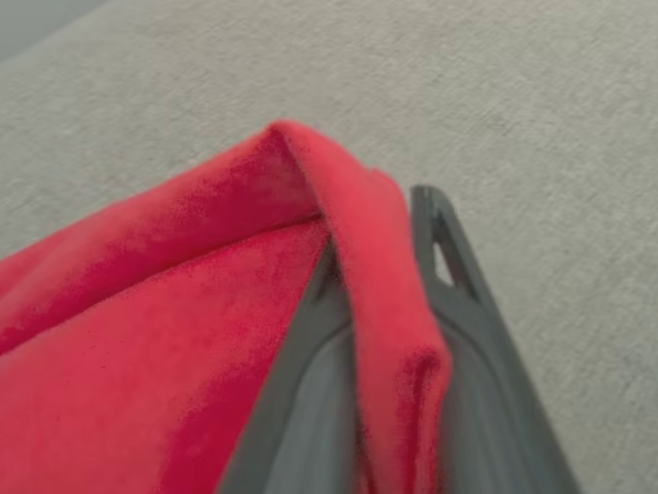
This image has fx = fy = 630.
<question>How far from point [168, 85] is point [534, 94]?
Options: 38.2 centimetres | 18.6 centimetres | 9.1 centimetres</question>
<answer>18.6 centimetres</answer>
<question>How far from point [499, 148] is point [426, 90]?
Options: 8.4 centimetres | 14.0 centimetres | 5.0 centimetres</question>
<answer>5.0 centimetres</answer>
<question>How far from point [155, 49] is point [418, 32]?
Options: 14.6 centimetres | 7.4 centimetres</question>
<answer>14.6 centimetres</answer>
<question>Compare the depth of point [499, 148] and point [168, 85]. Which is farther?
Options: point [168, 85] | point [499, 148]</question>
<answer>point [168, 85]</answer>
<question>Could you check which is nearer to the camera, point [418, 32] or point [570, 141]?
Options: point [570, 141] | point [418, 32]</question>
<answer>point [570, 141]</answer>
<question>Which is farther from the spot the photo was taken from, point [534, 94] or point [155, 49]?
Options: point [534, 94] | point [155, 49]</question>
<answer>point [155, 49]</answer>
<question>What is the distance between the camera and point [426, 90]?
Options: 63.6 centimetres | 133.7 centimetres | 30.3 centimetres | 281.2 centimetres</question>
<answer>30.3 centimetres</answer>
